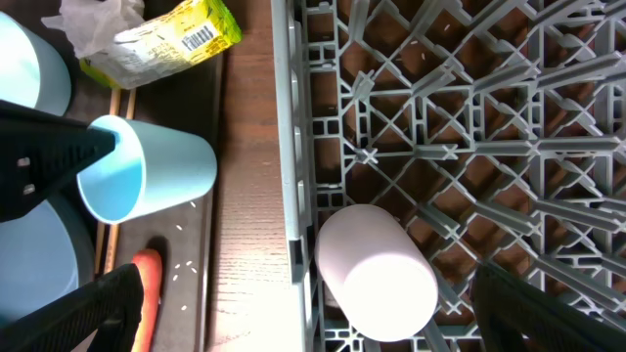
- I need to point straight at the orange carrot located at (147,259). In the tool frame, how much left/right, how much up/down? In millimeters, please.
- Left 158mm; down 130mm.
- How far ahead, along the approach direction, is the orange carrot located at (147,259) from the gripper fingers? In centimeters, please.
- 17cm.
